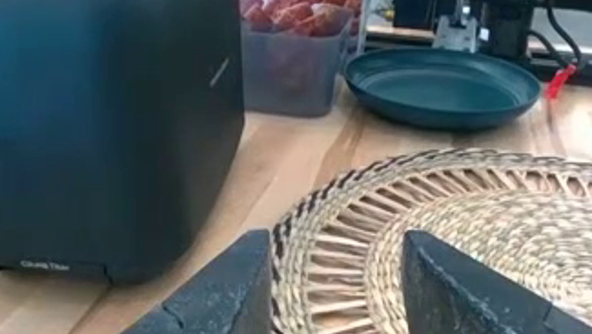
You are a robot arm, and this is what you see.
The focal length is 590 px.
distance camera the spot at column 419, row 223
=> Around 16.4 inches.
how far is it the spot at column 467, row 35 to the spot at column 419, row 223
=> Around 17.6 inches.
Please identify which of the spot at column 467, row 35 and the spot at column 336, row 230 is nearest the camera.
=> The spot at column 336, row 230.
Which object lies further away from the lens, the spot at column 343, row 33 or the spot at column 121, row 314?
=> The spot at column 343, row 33.
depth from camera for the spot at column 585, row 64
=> Around 27.7 inches.
